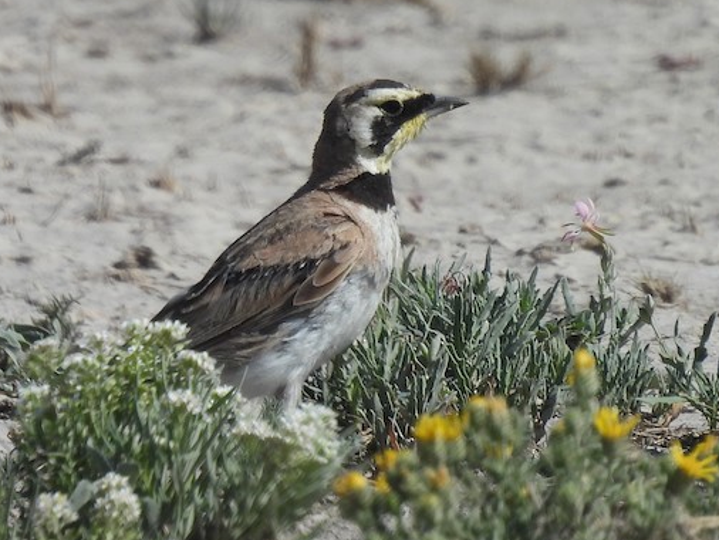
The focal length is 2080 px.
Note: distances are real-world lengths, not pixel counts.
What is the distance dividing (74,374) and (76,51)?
5043 mm

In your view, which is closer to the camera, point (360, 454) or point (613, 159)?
point (360, 454)

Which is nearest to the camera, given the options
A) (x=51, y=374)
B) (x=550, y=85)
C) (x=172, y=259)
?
(x=51, y=374)

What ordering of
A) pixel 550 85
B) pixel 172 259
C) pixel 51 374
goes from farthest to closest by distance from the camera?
1. pixel 550 85
2. pixel 172 259
3. pixel 51 374

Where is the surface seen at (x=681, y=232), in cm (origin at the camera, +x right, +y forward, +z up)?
(134, 871, 16)

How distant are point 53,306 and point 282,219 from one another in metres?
1.00

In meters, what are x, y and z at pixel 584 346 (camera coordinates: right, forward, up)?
(0.76, 6.99, -0.26)

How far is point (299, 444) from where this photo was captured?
567cm

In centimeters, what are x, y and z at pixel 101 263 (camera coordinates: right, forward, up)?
(-105, 848, 3)

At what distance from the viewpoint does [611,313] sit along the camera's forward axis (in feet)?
25.6

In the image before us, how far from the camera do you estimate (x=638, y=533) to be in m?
5.38

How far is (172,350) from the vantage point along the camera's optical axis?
5995 millimetres

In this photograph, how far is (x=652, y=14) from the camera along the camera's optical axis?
437 inches

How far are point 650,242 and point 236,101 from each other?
250 cm

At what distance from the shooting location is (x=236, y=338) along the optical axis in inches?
270

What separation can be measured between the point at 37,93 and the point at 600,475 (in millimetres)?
5443

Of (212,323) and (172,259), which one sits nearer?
(212,323)

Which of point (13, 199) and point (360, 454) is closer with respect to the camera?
point (360, 454)

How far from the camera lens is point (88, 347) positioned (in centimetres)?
619

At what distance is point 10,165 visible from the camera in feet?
30.8

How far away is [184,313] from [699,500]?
2189 mm

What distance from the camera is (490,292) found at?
736 centimetres

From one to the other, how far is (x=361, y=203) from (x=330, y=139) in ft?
0.99
